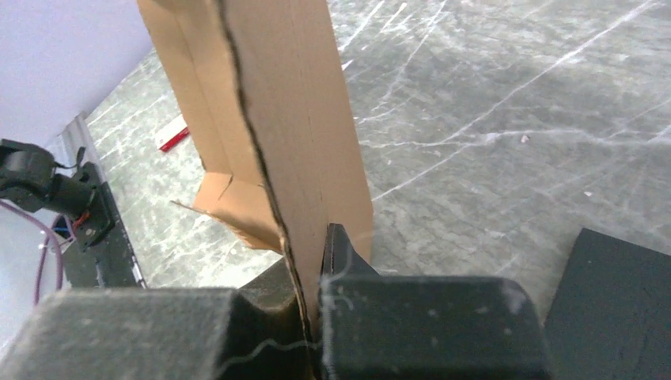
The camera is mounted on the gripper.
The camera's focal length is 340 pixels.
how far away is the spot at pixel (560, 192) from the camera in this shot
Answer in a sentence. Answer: Relative to the camera, the spot at pixel (560, 192) sits at a depth of 0.309m.
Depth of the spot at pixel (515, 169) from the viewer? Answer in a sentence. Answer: Measured from the camera, the spot at pixel (515, 169) is 0.334m away.
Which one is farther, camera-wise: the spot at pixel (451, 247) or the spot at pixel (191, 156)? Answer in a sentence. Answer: Of the spot at pixel (451, 247) and the spot at pixel (191, 156), the one farther from the camera is the spot at pixel (191, 156).
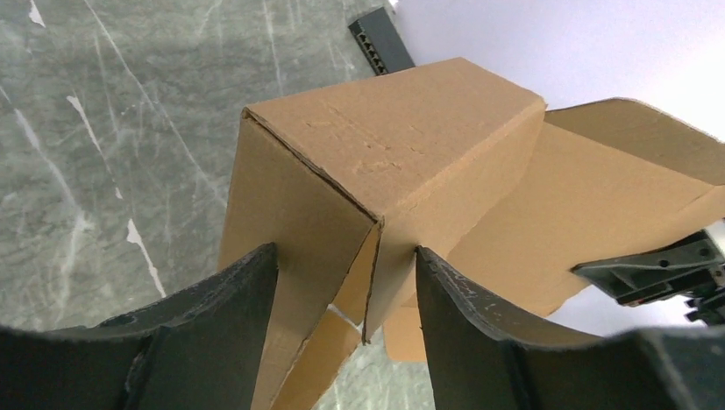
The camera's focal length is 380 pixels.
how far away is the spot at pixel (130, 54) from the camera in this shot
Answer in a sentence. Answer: Relative to the camera, the spot at pixel (130, 54) sits at a depth of 0.357m.
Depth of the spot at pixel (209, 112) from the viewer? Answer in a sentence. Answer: Measured from the camera, the spot at pixel (209, 112) is 0.404m away.
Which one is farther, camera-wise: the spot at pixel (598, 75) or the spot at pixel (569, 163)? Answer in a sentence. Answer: Of the spot at pixel (598, 75) and the spot at pixel (569, 163), the one farther from the camera is the spot at pixel (598, 75).
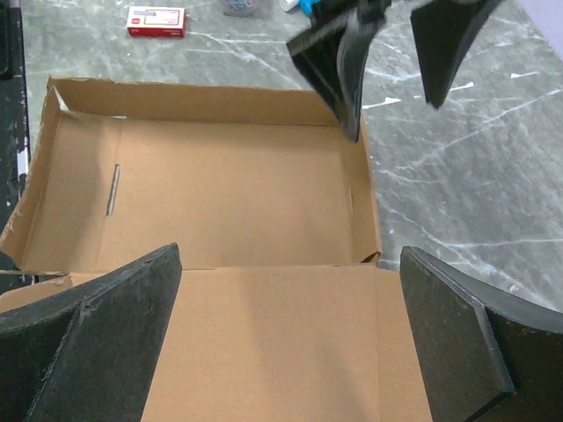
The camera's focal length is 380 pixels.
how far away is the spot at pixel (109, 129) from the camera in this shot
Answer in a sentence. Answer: Relative to the camera, the spot at pixel (109, 129) sits at a depth of 0.439m.
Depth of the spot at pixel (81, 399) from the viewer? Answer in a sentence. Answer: Measured from the camera, the spot at pixel (81, 399) is 0.087m away.
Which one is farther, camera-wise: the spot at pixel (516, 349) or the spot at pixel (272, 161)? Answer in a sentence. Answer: Of the spot at pixel (516, 349) and the spot at pixel (272, 161), the one farther from the camera is the spot at pixel (272, 161).
